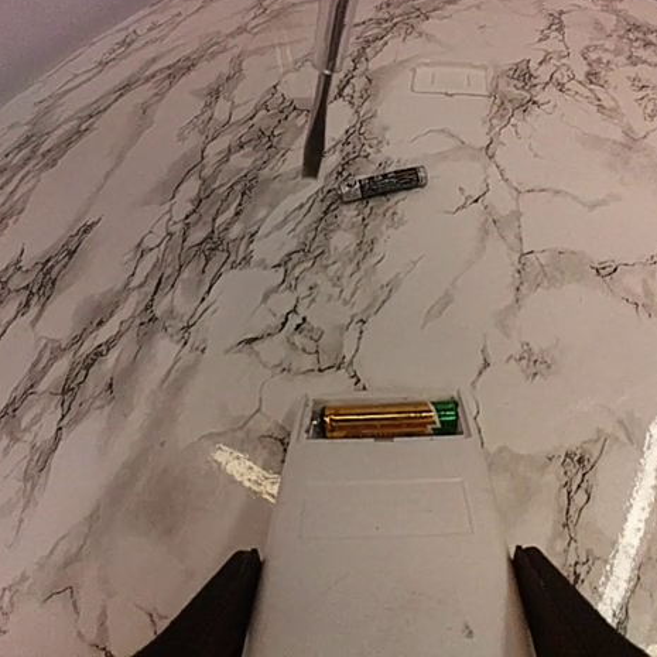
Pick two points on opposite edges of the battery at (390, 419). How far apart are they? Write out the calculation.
Real size ≈ 4.4 cm
Edge pixels: (323, 423), (457, 417)
Size in the image = √((457 - 323)² + (423 - 417)²) = 134 px
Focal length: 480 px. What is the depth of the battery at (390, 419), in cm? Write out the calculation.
Distance = focal length × real size / size in the image = 480 × 4.4 / 134 = 15.8 cm
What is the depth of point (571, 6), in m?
0.38
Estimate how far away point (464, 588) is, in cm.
7.9
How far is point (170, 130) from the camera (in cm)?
27.5
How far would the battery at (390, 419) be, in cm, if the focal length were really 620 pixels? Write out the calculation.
Distance = focal length × real size / size in the image = 620 × 4.4 / 134 = 20.4 cm
